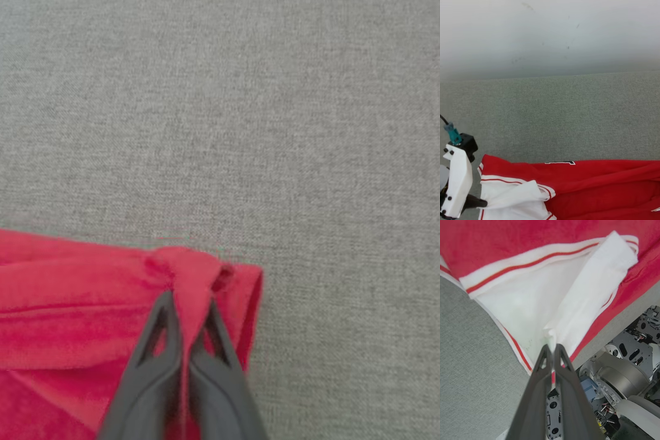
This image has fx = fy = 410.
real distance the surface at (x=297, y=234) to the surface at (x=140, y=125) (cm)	7.8
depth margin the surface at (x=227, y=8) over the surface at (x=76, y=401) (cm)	9.1
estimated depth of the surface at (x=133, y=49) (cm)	19.1
